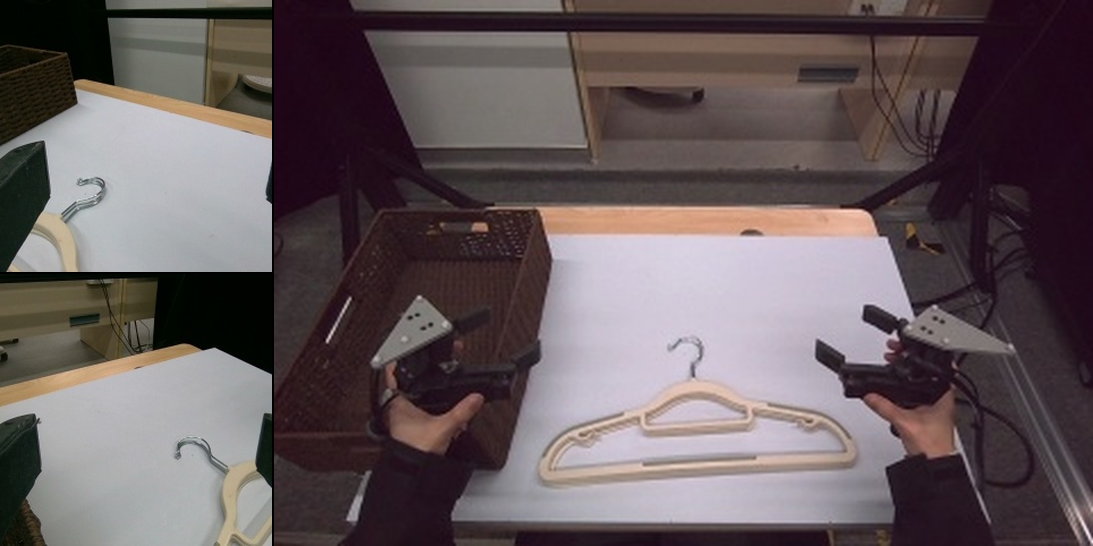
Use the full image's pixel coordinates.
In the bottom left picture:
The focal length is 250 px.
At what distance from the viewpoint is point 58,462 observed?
1.081 feet

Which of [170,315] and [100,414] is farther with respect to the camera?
[170,315]

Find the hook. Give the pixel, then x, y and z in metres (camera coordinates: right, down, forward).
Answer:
[207,450], at (0.108, 0.061, 0.378)

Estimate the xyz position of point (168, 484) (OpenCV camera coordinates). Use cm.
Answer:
(4.1, 9.6, 32.1)

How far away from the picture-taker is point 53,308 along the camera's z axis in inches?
54.78

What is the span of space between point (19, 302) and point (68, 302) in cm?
28.1

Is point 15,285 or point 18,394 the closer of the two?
point 18,394

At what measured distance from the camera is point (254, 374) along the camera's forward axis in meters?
0.607

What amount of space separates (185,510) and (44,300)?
1395 millimetres

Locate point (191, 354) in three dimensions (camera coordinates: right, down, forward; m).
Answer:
(0.157, -0.162, 0.717)

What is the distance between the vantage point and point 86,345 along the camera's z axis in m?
2.119

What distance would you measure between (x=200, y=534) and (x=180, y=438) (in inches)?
5.97

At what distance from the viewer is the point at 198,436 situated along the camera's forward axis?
405mm

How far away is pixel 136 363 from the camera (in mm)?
637

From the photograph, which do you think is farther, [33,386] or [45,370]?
[45,370]

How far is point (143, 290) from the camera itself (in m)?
1.687

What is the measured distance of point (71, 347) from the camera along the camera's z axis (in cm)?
205.9

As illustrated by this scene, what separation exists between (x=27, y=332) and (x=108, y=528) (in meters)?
1.380
